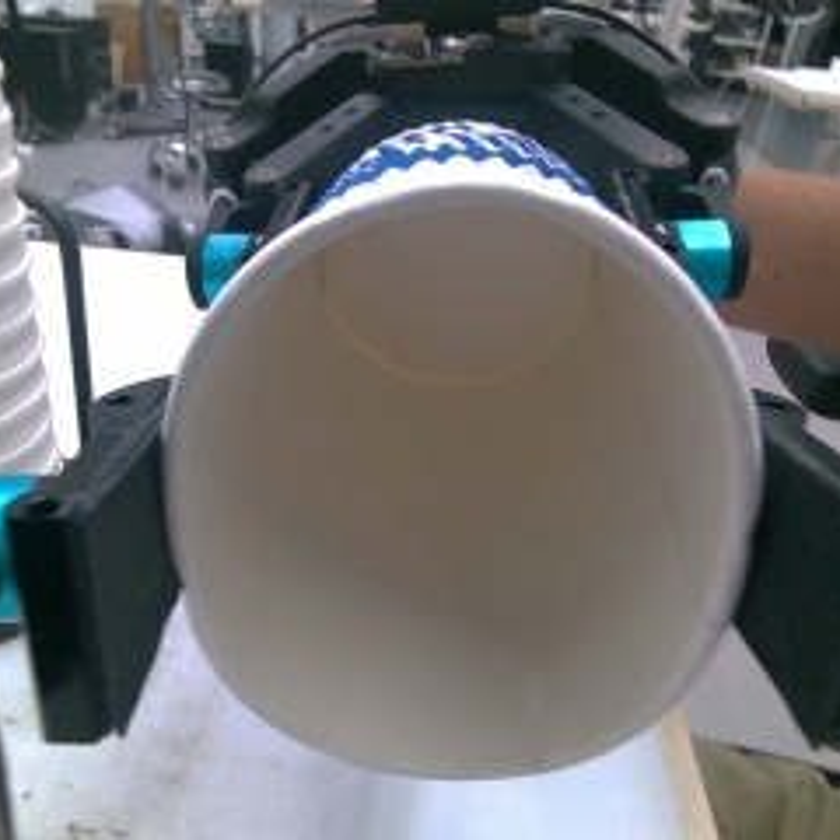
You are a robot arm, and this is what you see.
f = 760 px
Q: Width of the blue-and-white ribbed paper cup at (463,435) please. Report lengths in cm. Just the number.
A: 6.9
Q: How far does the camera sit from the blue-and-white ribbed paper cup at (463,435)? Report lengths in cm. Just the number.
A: 14.2
